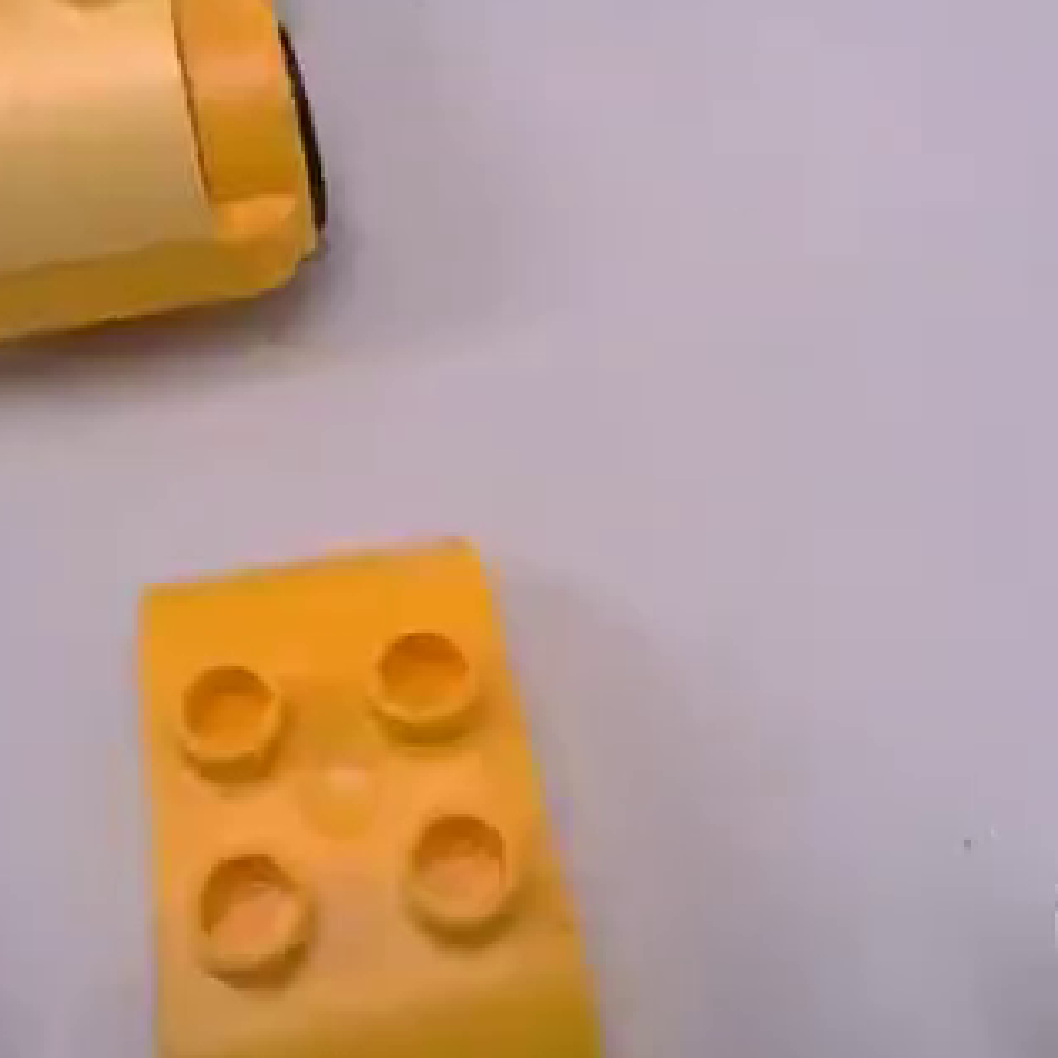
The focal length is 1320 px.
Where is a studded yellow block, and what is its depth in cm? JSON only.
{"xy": [376, 1002], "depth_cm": 9.4}
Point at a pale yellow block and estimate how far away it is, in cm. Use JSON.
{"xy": [31, 118], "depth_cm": 13.9}
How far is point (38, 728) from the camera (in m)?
0.13
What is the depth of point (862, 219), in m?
0.18
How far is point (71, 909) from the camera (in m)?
0.12
